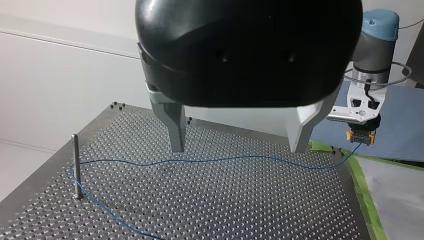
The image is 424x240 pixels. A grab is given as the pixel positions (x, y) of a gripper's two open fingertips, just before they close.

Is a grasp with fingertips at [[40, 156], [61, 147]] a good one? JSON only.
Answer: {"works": false, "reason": "misses"}

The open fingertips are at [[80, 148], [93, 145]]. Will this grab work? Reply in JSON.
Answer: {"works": false, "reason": "finger_hits_object"}

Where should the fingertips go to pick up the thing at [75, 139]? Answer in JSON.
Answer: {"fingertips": [[64, 153], [85, 144]]}

